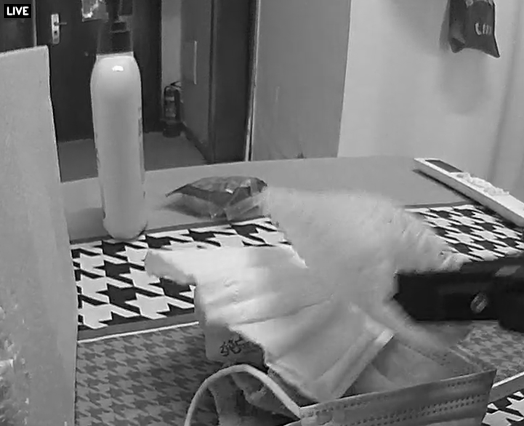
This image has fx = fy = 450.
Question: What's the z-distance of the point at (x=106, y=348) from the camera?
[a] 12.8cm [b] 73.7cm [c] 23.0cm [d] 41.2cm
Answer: [c] 23.0cm

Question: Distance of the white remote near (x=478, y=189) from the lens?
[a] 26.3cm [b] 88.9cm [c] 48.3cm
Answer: [c] 48.3cm

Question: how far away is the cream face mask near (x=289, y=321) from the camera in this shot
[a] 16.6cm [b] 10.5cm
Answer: [a] 16.6cm

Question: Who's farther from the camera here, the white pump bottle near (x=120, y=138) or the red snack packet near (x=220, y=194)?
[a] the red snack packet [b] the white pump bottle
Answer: [a] the red snack packet

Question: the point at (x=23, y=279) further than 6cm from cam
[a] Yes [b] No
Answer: [a] Yes

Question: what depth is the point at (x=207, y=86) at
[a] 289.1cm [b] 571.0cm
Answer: [a] 289.1cm

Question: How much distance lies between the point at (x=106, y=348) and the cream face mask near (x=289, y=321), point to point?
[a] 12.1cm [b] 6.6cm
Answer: [a] 12.1cm

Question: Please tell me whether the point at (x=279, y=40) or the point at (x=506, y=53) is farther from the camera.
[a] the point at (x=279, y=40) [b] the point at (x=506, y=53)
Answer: [a] the point at (x=279, y=40)

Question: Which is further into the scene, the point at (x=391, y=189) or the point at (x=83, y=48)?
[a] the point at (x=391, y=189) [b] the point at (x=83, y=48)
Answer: [b] the point at (x=83, y=48)

